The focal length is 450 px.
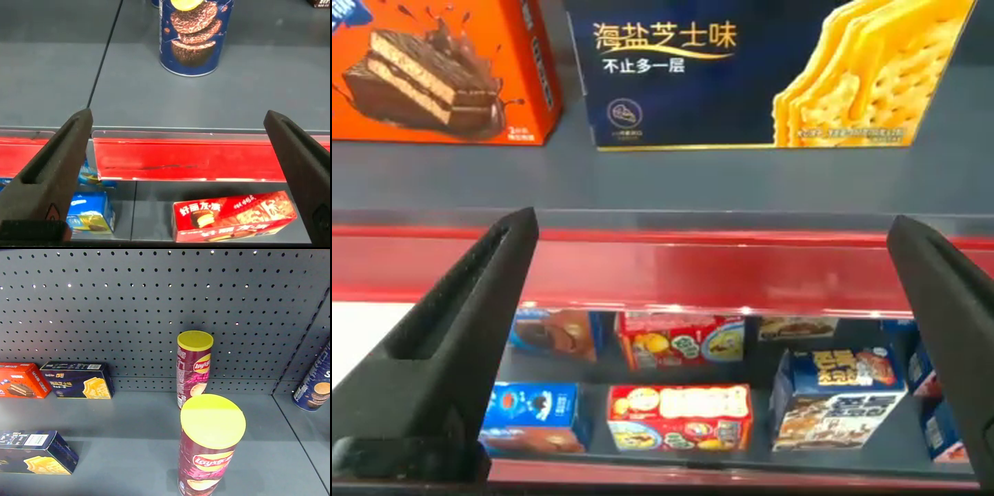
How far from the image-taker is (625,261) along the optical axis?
20.8 cm

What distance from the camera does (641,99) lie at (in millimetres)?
230

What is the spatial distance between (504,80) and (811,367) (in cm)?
35.6

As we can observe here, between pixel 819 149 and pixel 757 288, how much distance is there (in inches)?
3.39

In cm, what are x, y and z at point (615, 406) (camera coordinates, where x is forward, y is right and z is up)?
(46.8, -5.0, -16.5)

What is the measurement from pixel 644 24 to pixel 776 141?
3.53 inches

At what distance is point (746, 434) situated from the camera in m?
0.483

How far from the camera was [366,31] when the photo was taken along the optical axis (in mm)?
198

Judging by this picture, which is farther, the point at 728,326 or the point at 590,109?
the point at 728,326

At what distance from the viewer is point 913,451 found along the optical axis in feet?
1.670

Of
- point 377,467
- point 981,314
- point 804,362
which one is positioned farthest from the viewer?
point 804,362

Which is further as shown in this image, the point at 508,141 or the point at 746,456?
the point at 746,456

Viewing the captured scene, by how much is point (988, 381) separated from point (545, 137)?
0.219 metres

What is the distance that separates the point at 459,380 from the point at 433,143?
19.9 cm

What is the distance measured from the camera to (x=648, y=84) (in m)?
0.224

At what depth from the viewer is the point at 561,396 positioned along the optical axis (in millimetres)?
472

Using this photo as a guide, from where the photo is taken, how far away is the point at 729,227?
21.2cm

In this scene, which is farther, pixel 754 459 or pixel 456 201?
pixel 754 459

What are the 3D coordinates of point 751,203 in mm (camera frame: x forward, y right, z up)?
(210, 41, 21)

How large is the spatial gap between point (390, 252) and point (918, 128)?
27.9 cm

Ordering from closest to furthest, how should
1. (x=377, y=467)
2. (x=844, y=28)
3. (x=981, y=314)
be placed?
(x=377, y=467) → (x=981, y=314) → (x=844, y=28)

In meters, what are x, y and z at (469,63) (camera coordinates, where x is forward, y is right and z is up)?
(0.207, -0.088, 0.084)

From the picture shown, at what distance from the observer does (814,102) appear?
222 mm
